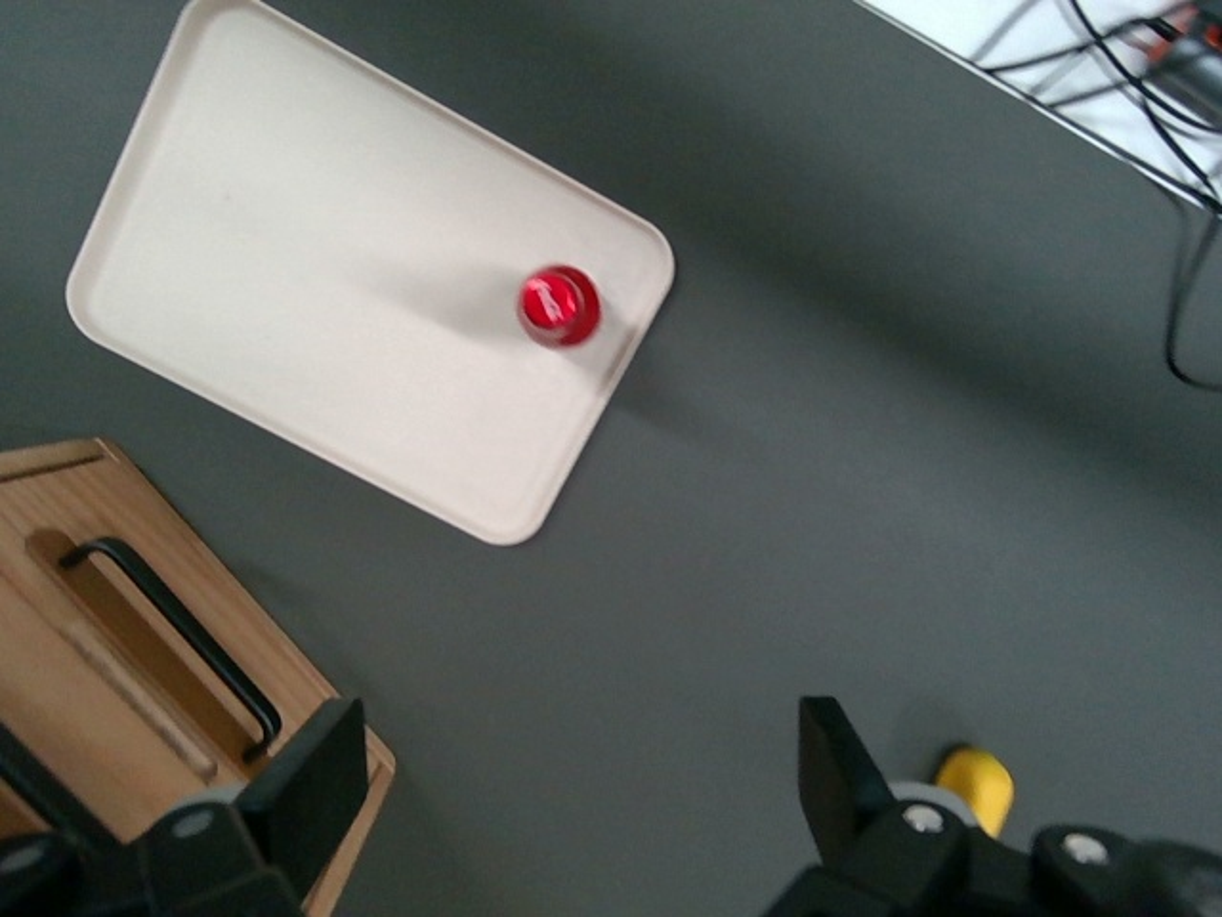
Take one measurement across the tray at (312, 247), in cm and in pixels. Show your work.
Real span ≈ 38.5 cm
Opposite edges: (126, 145), (607, 396)
Apparent span = √((607 − 126)² + (396 − 145)²) = 543 px
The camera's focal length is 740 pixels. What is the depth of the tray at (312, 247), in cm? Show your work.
Depth = focal length × real span / apparent span = 740 × 38.5 / 543 = 52.5 cm
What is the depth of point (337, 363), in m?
0.55
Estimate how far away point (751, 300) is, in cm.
55.5
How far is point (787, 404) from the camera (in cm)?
57.0
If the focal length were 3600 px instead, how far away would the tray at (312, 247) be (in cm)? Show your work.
Depth = focal length × real span / apparent span = 3600 × 38.5 / 543 = 255.2 cm
